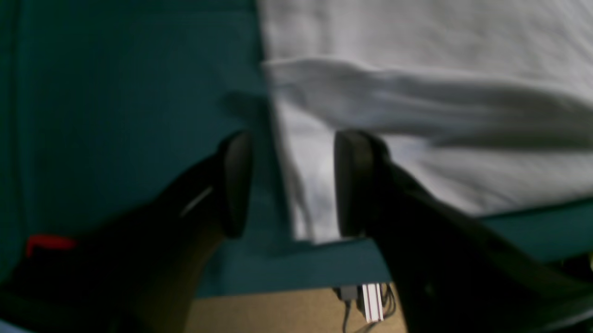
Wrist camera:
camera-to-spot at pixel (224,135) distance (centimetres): 15.5
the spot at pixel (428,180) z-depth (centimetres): 16.0
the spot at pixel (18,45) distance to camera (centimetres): 14.9
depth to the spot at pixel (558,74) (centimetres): 16.2
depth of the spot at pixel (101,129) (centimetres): 15.2
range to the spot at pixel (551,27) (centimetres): 16.2
